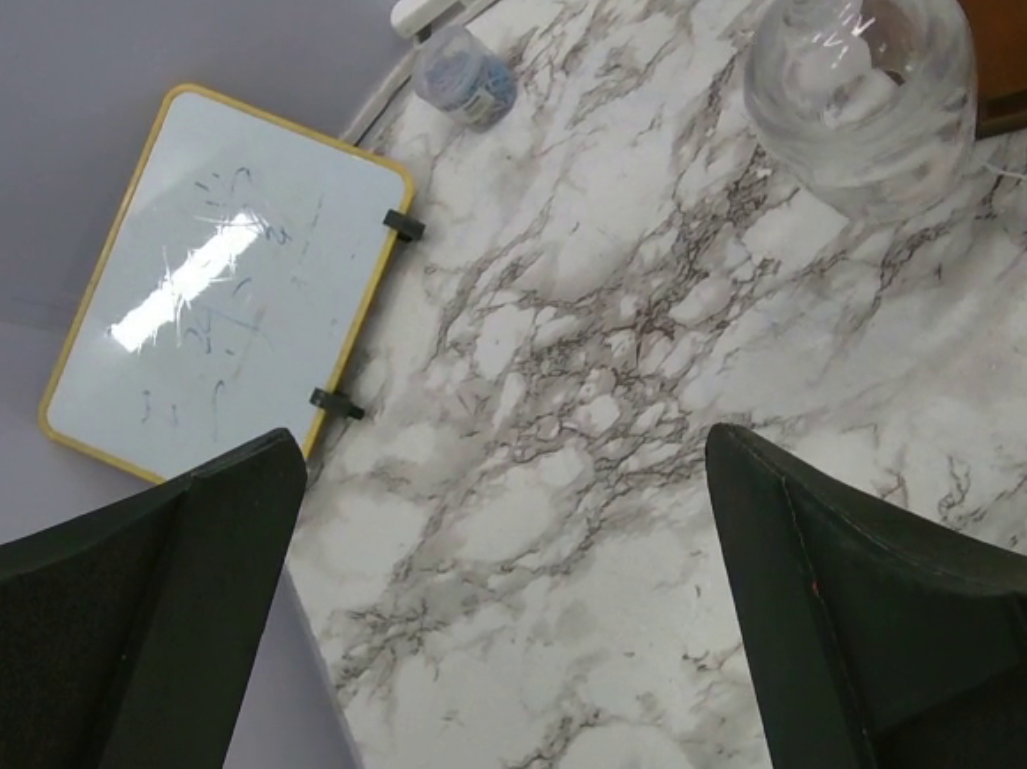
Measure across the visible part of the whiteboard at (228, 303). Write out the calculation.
True size ≈ 21.0 cm
Endpoints: (103, 253), (347, 352)
Size in pixels = √((347 - 103)² + (352 - 253)²) = 263 px
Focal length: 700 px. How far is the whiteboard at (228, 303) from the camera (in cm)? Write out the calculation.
Distance = focal length × true size / size in pixels = 700 × 21.0 / 263 = 55.9 cm
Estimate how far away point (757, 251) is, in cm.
39.8
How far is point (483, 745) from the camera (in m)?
0.429
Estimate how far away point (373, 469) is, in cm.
52.7
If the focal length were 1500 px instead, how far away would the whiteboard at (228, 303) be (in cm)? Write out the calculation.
Distance = focal length × true size / size in pixels = 1500 × 21.0 / 263 = 119.8 cm
